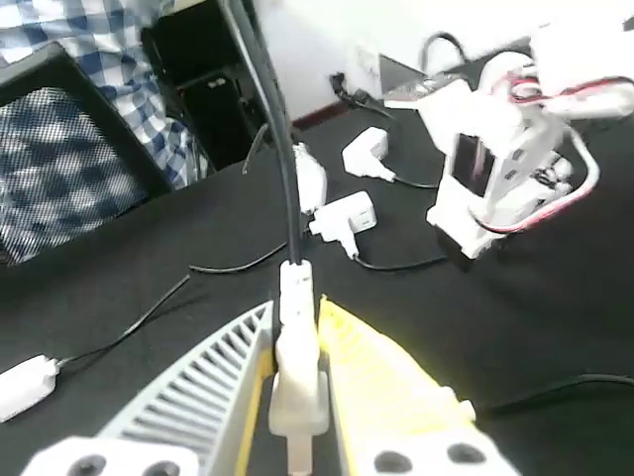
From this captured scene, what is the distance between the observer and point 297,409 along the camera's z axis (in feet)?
0.393

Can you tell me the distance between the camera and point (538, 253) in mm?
343

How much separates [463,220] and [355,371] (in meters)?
0.200

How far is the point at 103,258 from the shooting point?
1.550ft

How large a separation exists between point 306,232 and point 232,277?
8.0 centimetres

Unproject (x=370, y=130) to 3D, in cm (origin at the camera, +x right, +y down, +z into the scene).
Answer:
(6.8, -10.6, 47.0)

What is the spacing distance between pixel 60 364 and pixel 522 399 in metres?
0.351

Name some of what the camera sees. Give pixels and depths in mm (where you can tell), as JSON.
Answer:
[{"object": "dark chair", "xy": [69, 169]}, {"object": "white two-prong plug", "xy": [295, 370], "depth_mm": 117}]

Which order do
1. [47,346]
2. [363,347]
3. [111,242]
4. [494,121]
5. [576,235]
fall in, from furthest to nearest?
[111,242]
[47,346]
[576,235]
[494,121]
[363,347]

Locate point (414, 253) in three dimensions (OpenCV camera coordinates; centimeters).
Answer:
(9.0, 1.7, 37.4)

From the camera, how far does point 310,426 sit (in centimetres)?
12.1

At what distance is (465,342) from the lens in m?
0.308

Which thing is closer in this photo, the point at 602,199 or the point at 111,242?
the point at 602,199

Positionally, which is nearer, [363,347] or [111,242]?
[363,347]

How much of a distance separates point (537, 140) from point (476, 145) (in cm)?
2.9

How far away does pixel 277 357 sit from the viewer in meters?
0.118

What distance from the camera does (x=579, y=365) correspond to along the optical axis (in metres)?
0.279

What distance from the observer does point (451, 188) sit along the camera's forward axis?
278mm
